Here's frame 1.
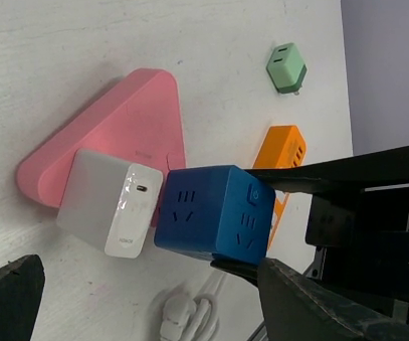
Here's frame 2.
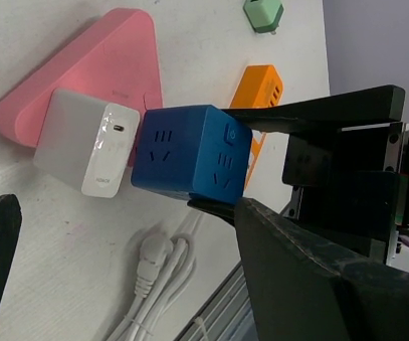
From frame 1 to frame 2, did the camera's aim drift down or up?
down
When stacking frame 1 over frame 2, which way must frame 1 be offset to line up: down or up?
up
